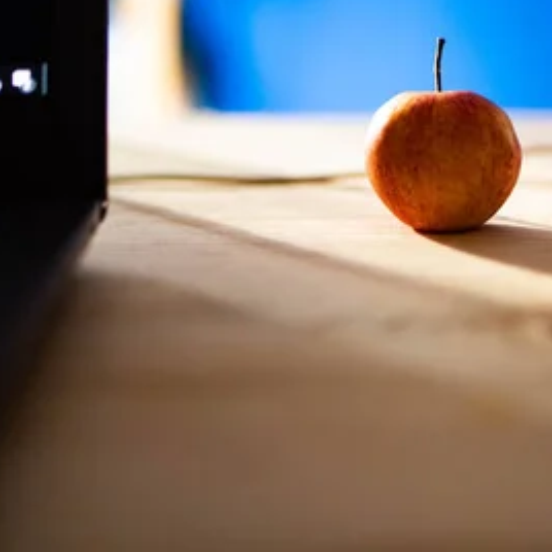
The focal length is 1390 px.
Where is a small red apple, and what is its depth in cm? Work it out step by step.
Location: (441, 157)
Endpoints: (384, 104), (499, 209)
Apparent span = sqrt((499 - 384)^2 + (209 - 104)^2) = 156 px
Real span ≈ 4.1 cm
Depth = focal length * real span / apparent span = 1390 * 4.1 / 156 = 36.5 cm
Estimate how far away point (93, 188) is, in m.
0.345
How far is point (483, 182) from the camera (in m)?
0.366
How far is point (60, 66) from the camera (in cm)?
34.0
